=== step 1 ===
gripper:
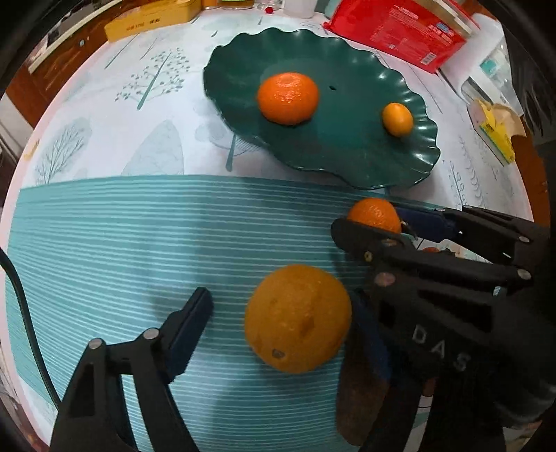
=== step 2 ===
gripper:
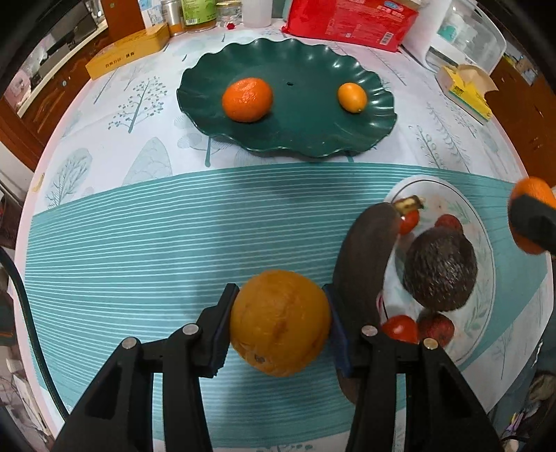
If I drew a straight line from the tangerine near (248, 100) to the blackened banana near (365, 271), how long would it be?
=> 15.6 cm
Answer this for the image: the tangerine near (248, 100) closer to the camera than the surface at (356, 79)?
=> Yep
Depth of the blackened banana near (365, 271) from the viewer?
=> 11.6 cm
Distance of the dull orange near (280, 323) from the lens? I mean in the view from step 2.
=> 7.8 cm
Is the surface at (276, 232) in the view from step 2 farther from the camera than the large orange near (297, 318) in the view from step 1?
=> Yep
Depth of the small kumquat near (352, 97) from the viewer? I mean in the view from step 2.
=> 17.6 cm
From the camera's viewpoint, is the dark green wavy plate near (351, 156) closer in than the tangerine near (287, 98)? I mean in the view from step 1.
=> Nope
